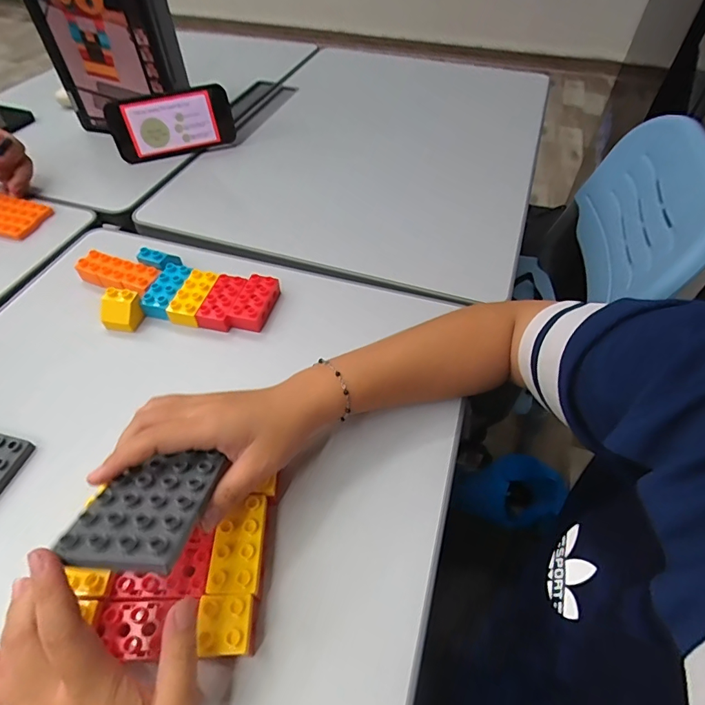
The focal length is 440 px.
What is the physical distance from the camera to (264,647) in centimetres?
28.5

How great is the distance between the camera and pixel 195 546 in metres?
0.307

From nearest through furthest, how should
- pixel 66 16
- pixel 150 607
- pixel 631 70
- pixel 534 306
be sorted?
1. pixel 150 607
2. pixel 534 306
3. pixel 66 16
4. pixel 631 70

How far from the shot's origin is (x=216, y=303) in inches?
17.92

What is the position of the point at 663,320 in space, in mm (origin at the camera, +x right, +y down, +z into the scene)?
(178, -18, 253)

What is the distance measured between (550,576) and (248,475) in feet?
0.654

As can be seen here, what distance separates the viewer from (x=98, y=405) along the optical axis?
40.5 centimetres

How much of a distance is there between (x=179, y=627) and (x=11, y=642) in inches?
3.16

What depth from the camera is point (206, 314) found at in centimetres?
44.7

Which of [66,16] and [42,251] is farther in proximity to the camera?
[66,16]

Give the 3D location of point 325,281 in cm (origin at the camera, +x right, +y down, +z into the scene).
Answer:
(-3.0, -8.1, 49.9)

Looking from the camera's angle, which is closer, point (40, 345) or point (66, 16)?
point (40, 345)

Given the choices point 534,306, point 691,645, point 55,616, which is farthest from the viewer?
point 534,306

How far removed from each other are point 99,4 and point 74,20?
0.169ft

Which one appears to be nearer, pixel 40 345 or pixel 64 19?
pixel 40 345

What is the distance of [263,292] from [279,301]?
0.030 m

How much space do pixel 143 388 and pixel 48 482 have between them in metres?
0.106

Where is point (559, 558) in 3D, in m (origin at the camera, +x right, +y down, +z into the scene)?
(0.127, 0.127, 0.271)

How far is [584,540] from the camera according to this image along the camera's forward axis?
260mm

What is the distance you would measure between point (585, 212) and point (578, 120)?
1.285 metres

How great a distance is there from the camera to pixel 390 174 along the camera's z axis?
1.515 m

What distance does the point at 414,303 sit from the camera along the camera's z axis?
1.588 feet

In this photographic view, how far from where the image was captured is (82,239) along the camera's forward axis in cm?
54.8
